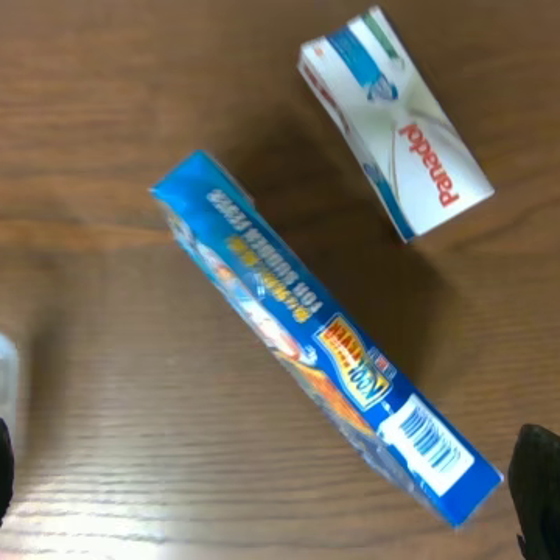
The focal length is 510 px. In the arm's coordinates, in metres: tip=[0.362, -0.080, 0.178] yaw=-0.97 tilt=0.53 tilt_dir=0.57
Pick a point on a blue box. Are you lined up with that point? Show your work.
Blue box: pixel (394, 427)
Where the gripper would land: (255, 374)
Gap right in the image ≈ 0.049 m
Gap up in the image ≈ -0.010 m
Image right, in the arm's axes = (cos(yaw), sin(yaw)) = (cos(-0.97), sin(-0.97)) = (0.565, -0.825)
Image up, in the arm's axes = (-sin(yaw), cos(yaw)) = (0.825, 0.565)
Move = gap right × image right + gap up × image up = 0.049 × (0.565, -0.825) + (-0.010) × (0.825, 0.565) = (0.019, -0.046) m
Target = tip + move = (0.362, -0.080) + (0.019, -0.046) = (0.381, -0.126) m
Length of the move = √(0.019² + (-0.046)²) = 0.050 m
Lined up (within 0.02 m)? 0.050 ≥ 0.02, so no
